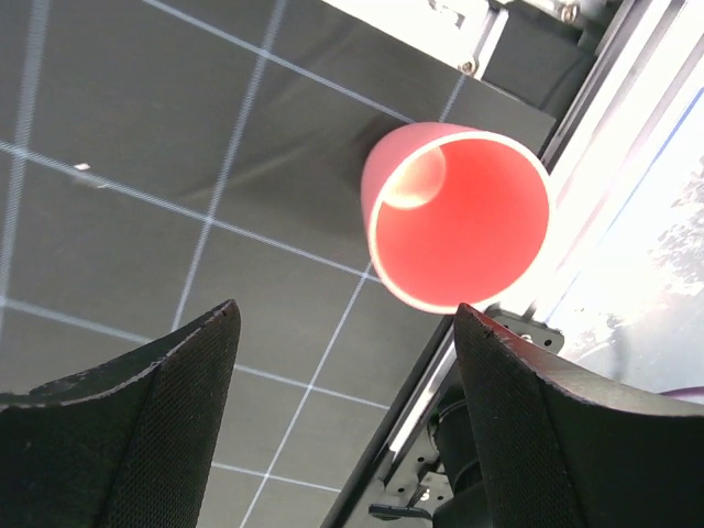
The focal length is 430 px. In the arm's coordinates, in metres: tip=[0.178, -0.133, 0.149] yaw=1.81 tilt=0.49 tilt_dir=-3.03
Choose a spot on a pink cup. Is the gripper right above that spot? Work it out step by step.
Pink cup: pixel (458, 202)
Spot straight below the gripper: (335, 209)
Gap right in the image ≈ 0.071 m
Gap up in the image ≈ 0.010 m
Image right, in the arm's axes = (cos(yaw), sin(yaw)) = (cos(1.81), sin(1.81)) = (-0.237, 0.972)
Image up, in the arm's axes = (-sin(yaw), cos(yaw)) = (-0.972, -0.237)
Move = gap right × image right + gap up × image up = 0.071 × (-0.237, 0.972) + 0.010 × (-0.972, -0.237) = (-0.027, 0.067) m
Target = tip + move = (0.178, -0.133) + (-0.027, 0.067) = (0.151, -0.066) m
Distance to move = √((-0.027)² + 0.067²) = 0.072 m
Lined up (within 0.02 m)? 0.072 ≥ 0.02, so no
